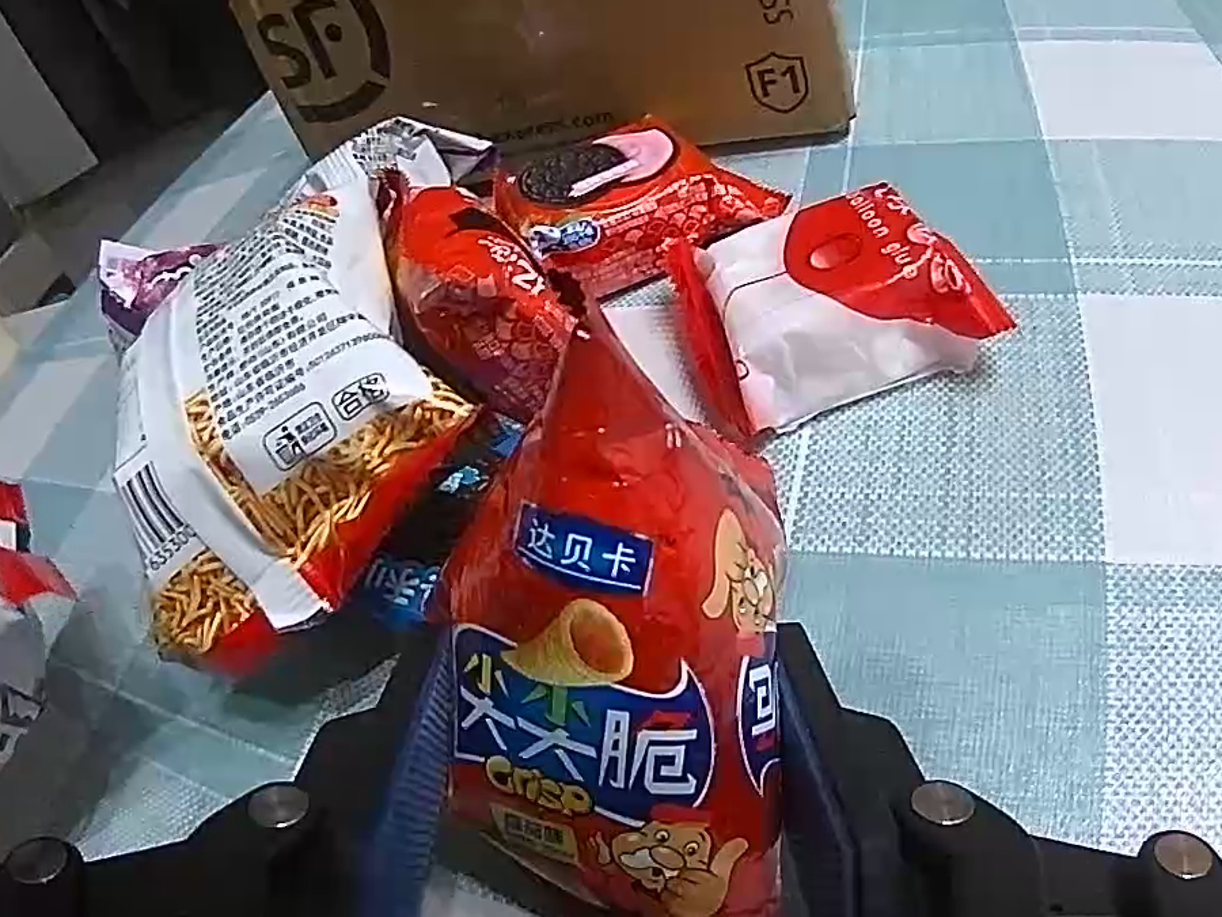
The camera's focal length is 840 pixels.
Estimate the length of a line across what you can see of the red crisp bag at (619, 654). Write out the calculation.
Physical size ≈ 4.1 cm
Edge pixels: (447, 653), (773, 655)
Apparent size = √((773 − 447)² + (655 − 653)²) = 326 px
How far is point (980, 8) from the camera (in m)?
0.295
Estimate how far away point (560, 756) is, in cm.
9.5
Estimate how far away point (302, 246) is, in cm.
15.4
